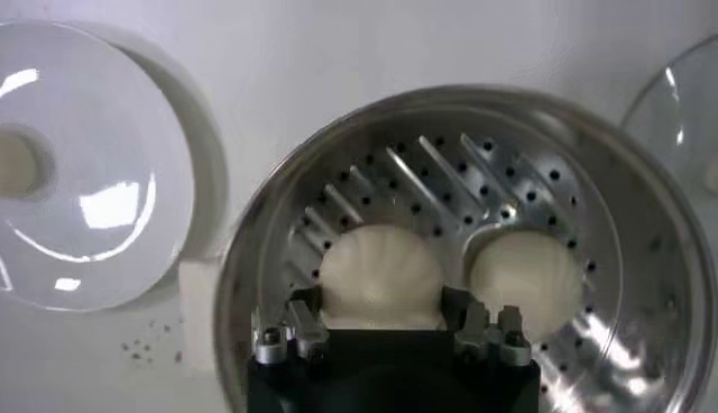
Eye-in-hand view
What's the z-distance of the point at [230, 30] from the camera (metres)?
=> 0.395
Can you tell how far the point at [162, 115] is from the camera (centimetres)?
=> 39.1
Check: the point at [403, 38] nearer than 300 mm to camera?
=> no
